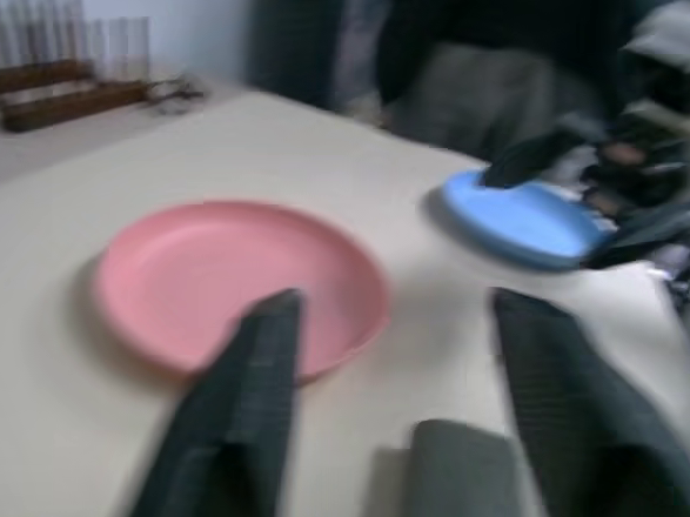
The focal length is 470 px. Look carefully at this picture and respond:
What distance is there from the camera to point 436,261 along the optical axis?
0.430m

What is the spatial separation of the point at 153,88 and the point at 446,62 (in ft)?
1.670

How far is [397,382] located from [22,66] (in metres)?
0.603

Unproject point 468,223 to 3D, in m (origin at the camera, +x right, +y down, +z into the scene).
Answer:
(0.126, -0.035, 0.472)

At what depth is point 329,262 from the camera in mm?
375

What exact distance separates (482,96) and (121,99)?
23.78 inches

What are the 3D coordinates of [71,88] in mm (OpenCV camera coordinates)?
(-350, -218, 597)

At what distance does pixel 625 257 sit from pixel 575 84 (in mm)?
728

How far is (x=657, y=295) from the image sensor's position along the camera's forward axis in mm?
469

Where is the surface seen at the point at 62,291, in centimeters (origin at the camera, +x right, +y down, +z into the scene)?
(-18.0, 2.2, 29.8)

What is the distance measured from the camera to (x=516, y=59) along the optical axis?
82.1cm

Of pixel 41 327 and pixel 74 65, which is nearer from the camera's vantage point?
pixel 41 327

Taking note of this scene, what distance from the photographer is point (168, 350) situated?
0.259m

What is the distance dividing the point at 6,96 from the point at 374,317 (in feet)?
1.698

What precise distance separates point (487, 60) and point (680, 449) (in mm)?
885

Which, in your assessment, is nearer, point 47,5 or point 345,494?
point 345,494

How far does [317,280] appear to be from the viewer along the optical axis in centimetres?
35.7

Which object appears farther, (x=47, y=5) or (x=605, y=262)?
(x=47, y=5)

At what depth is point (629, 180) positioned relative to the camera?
26.2cm

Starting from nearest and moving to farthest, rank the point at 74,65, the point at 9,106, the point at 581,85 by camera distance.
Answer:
the point at 9,106, the point at 74,65, the point at 581,85

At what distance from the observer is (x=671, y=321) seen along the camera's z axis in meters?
0.433

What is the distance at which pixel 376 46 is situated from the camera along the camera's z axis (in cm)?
89.3

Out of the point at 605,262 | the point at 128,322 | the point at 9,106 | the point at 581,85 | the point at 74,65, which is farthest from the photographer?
the point at 581,85
